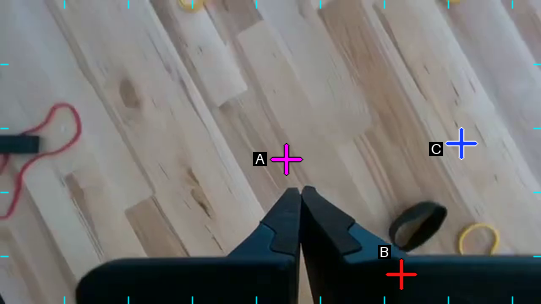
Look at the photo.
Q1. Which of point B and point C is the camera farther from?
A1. point C

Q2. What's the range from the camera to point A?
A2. 25.7 cm

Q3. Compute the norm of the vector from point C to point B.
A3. 24.9 cm

